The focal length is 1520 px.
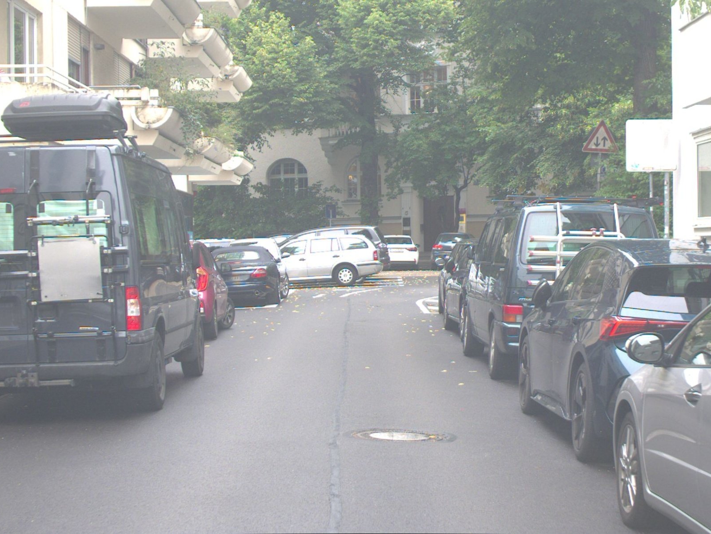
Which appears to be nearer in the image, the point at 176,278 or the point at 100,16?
the point at 176,278

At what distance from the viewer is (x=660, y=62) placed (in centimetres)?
3329

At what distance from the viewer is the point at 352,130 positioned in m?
71.2

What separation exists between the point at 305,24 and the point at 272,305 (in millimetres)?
35804

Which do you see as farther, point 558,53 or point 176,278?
point 558,53

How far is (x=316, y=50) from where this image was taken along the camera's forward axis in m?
57.1

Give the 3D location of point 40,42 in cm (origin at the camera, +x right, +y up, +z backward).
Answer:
(-538, 380, -2601)

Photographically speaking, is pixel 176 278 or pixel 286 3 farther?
pixel 286 3

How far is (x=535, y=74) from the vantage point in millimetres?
33766

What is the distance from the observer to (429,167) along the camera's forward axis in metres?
60.0

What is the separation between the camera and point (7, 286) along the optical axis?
41.4 ft

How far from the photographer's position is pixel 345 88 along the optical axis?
5932 centimetres

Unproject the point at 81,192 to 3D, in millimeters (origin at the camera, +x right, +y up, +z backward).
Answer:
(-2302, 618, -12786)

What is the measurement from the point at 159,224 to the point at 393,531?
5756 millimetres

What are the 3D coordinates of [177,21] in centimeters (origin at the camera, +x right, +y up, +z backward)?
(-381, 523, -3270)

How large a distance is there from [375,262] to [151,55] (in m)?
9.05

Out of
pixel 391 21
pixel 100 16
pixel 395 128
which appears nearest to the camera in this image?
pixel 100 16

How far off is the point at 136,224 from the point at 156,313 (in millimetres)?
768

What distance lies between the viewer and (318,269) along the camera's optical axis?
139ft

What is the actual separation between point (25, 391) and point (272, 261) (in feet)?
62.4

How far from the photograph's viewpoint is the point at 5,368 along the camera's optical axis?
12.8 metres

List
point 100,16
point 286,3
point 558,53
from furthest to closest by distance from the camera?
point 286,3 > point 558,53 > point 100,16

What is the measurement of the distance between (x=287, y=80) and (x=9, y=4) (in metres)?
33.3
